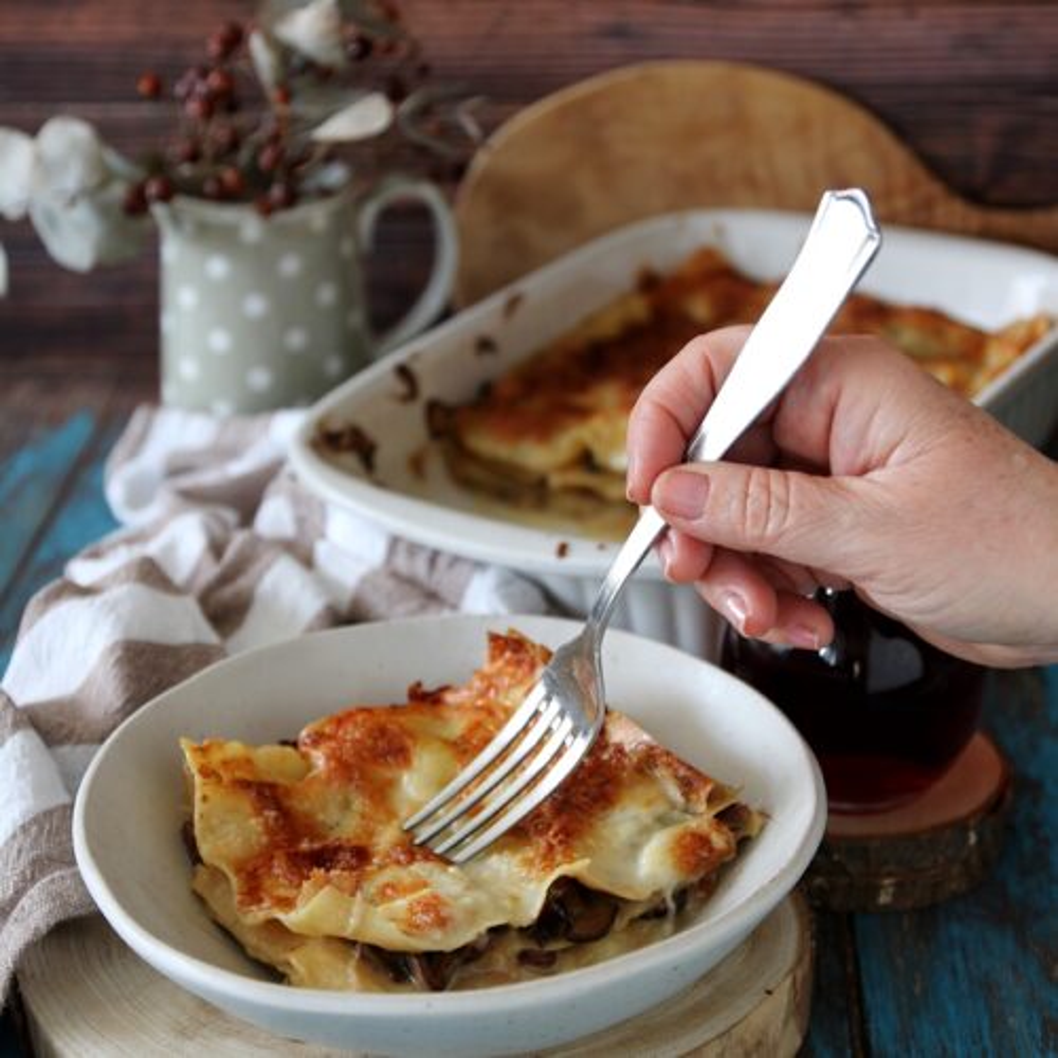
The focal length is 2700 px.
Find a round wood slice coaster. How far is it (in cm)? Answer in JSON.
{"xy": [917, 841], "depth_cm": 78.6}
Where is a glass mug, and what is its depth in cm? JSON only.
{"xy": [868, 703], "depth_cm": 78.8}
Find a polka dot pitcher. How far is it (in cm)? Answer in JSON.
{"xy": [280, 297], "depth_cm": 107.0}
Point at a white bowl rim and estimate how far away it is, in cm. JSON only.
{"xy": [434, 1001], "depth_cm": 64.7}
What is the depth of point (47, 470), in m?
1.100
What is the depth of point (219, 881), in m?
0.720
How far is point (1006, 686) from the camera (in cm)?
92.1
